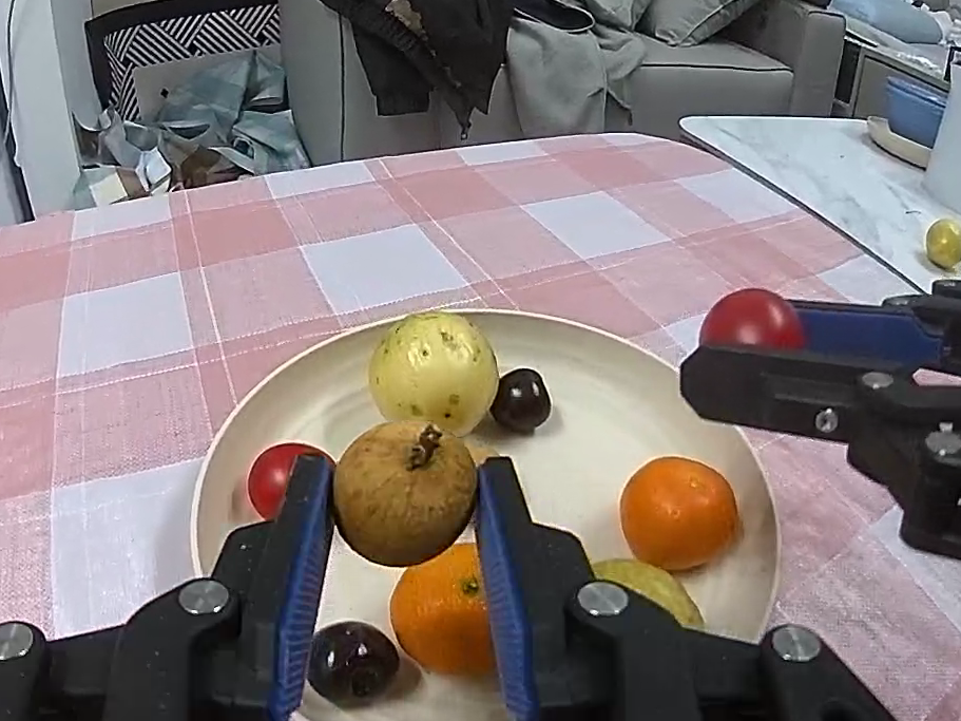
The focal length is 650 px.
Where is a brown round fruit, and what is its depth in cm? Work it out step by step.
Location: (406, 479)
Edge pixels: (405, 422), (405, 566)
Apparent size = 566 − 422 = 144 px
Actual size ≈ 2.6 cm
Depth = focal length × actual size ÷ apparent size = 650 × 2.6 ÷ 144 = 11.7 cm
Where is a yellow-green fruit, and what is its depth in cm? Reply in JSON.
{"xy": [945, 241], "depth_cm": 52.2}
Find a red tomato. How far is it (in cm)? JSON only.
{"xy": [746, 317], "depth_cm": 14.1}
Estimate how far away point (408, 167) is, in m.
0.484
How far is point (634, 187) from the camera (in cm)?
46.1
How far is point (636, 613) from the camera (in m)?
0.074
